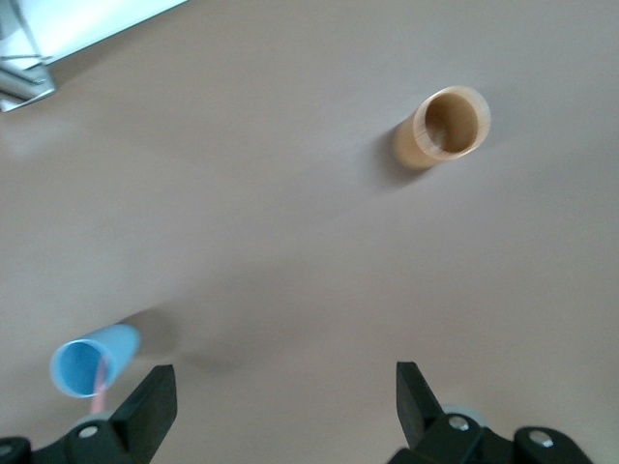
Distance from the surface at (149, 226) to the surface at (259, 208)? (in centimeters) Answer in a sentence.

Measured in 3D, the distance from the surface at (259, 208) to the surface at (149, 226) is 17.3cm.

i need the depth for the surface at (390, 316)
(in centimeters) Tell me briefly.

The depth at the surface at (390, 316) is 58.8cm.

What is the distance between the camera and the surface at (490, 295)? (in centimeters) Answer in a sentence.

The distance between the lens and the surface at (490, 295) is 58.4cm.

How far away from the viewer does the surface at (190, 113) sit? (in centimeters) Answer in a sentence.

Seen from the camera, the surface at (190, 113) lies at a depth of 56.2cm.

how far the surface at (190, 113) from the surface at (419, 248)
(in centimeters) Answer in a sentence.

A string stretched from the surface at (190, 113) to the surface at (419, 248) would measure 40.5cm.

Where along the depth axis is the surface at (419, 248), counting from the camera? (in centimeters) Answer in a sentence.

The picture puts the surface at (419, 248) at a depth of 57.8cm.

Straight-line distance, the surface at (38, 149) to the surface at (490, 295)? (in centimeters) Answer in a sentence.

A string stretched from the surface at (38, 149) to the surface at (490, 295) would measure 73.5cm.

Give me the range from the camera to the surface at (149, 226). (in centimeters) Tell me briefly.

The camera is separated from the surface at (149, 226) by 57.5cm.

